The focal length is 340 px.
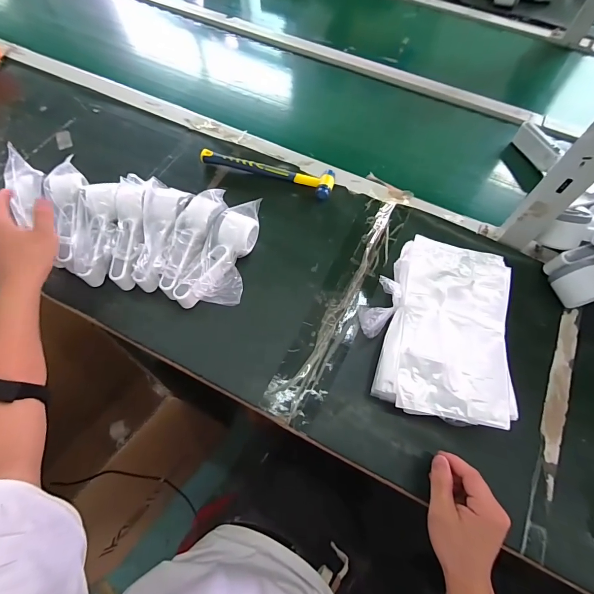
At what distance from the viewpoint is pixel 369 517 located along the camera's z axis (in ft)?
2.016

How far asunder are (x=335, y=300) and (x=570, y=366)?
345mm

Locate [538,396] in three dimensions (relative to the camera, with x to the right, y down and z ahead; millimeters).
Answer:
(333, 138, 471)

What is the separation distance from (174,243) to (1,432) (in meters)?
0.290

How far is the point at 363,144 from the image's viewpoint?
714 millimetres

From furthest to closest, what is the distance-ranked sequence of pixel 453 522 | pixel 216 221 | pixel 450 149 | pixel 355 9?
pixel 355 9 → pixel 450 149 → pixel 216 221 → pixel 453 522

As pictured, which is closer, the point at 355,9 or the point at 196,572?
the point at 196,572

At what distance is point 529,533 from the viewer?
0.398m

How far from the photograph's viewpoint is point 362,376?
47.1 centimetres

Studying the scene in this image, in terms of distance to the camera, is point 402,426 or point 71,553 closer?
point 71,553

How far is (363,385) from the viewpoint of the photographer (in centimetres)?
46.4

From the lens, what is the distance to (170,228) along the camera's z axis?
509mm

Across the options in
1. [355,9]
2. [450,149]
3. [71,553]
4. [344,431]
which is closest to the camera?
[71,553]

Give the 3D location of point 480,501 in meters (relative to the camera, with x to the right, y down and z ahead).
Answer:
(0.193, 0.215, 0.357)

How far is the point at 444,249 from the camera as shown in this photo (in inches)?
19.03

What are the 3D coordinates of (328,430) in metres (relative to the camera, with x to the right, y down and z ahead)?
(0.040, 0.172, 0.439)

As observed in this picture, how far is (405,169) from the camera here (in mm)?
644

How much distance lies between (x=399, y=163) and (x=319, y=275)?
296mm

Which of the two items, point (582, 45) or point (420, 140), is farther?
point (582, 45)

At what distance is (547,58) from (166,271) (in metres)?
1.198

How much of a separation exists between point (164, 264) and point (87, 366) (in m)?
0.731

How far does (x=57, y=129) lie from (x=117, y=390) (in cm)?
75.6

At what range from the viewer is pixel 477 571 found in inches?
13.61
